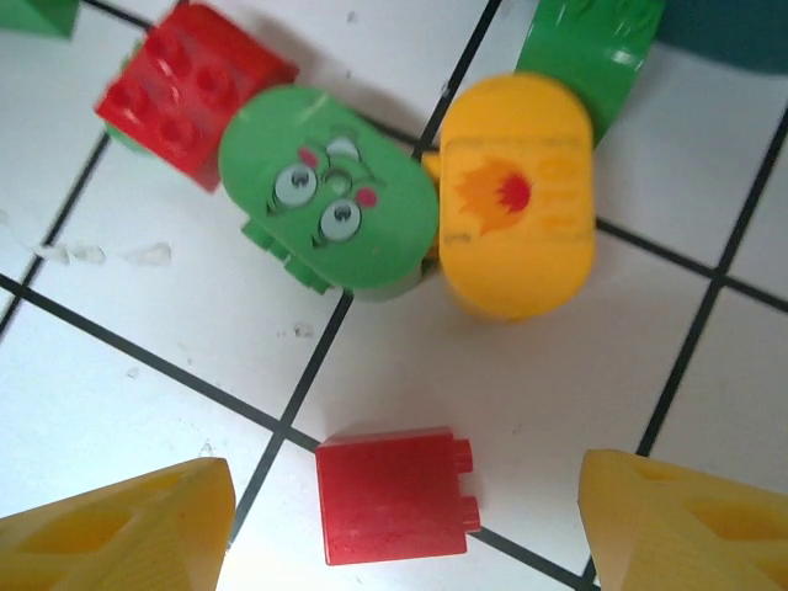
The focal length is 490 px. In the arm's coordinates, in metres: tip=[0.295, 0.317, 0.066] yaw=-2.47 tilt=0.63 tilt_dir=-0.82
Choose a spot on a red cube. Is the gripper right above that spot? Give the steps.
Red cube: pixel (392, 498)
Going straight down, the gripper lands at: (412, 450)
Error right in the picture: about -0.006 m
Error up in the picture: about -0.013 m
Picture right, in the arm's axes = (cos(yaw), sin(yaw)) = (cos(-2.47), sin(-2.47)) = (-0.783, -0.622)
Picture up, in the arm's axes = (-sin(yaw), cos(yaw)) = (0.622, -0.783)
Move = error right * picture right + error up * picture up = -0.006 * (-0.783, -0.622) + (-0.013) * (0.622, -0.783) = (-0.003, 0.014) m
Goal = tip + move = (0.295, 0.317) + (-0.003, 0.014) = (0.292, 0.331) m
Distance to move = sqrt((-0.003)^2 + 0.014^2) = 0.014 m
Lined up (within 0.02 m)? 0.014 < 0.02, so yes
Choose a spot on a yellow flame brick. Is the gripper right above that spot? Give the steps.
Yellow flame brick: pixel (514, 198)
Going straight down, the gripper lands at: (412, 450)
Error right in the picture: about 0.027 m
Error up in the picture: about 0.063 m
Picture right, in the arm's axes = (cos(yaw), sin(yaw)) = (cos(-2.47), sin(-2.47)) = (-0.783, -0.622)
Picture up, in the arm's axes = (-sin(yaw), cos(yaw)) = (0.622, -0.783)
Move = error right * picture right + error up * picture up = 0.027 * (-0.783, -0.622) + 0.063 * (0.622, -0.783) = (0.018, -0.066) m
Goal = tip + move = (0.295, 0.317) + (0.018, -0.066) = (0.313, 0.251) m
Distance to move = sqrt(0.018^2 + (-0.066)^2) = 0.068 m
Lined up (within 0.02 m)? 0.068 >= 0.02, so no
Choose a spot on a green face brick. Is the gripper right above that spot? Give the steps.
Green face brick: pixel (331, 203)
Going straight down, the gripper lands at: (412, 450)
Error right in the picture: about -0.019 m
Error up in the picture: about 0.063 m
Picture right, in the arm's axes = (cos(yaw), sin(yaw)) = (cos(-2.47), sin(-2.47)) = (-0.783, -0.622)
Picture up, in the arm's axes = (-sin(yaw), cos(yaw)) = (0.622, -0.783)
Move = error right * picture right + error up * picture up = -0.019 * (-0.783, -0.622) + 0.063 * (0.622, -0.783) = (0.054, -0.038) m
Goal = tip + move = (0.295, 0.317) + (0.054, -0.038) = (0.349, 0.279) m
Distance to move = sqrt(0.054^2 + (-0.038)^2) = 0.066 m
Lined up (within 0.02 m)? 0.066 >= 0.02, so no
